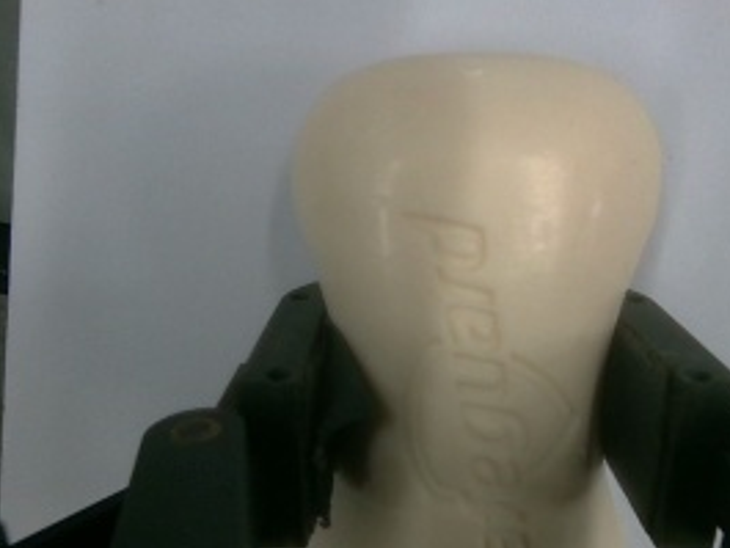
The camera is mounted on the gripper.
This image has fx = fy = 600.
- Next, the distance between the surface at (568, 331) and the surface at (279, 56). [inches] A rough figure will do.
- ~3 inches
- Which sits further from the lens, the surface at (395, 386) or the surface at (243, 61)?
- the surface at (243, 61)
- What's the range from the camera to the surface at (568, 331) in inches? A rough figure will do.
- ~3 inches
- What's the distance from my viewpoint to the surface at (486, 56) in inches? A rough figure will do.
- ~4 inches
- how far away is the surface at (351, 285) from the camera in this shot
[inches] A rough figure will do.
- ~3 inches
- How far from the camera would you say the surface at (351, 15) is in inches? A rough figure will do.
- ~4 inches
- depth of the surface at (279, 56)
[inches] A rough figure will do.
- ~4 inches
